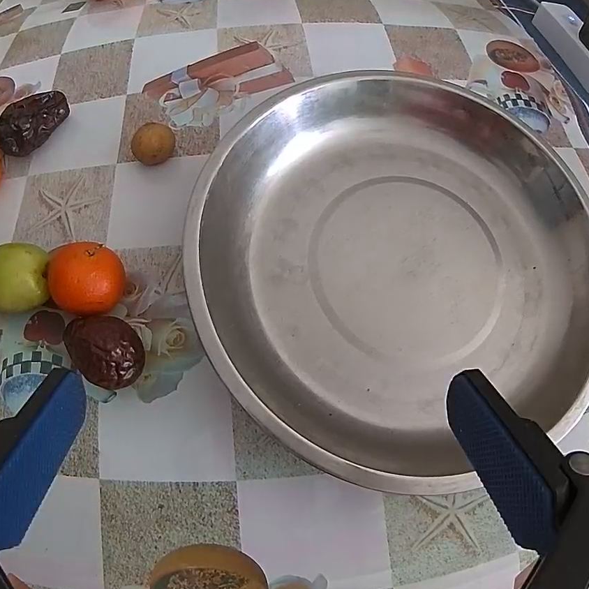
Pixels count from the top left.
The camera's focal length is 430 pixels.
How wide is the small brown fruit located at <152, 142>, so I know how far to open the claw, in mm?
The real-world width of the small brown fruit located at <152, 142> is close to 27 mm.
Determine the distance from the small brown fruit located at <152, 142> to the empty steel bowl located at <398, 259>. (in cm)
distance from the small brown fruit located at <152, 142> to the empty steel bowl located at <398, 259> is roughly 15.1 cm
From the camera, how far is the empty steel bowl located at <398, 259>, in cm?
Seen from the camera, the empty steel bowl located at <398, 259> lies at a depth of 22.0 cm.
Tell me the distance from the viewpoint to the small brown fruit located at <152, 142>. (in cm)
The distance from the camera to the small brown fruit located at <152, 142> is 23.3 cm.
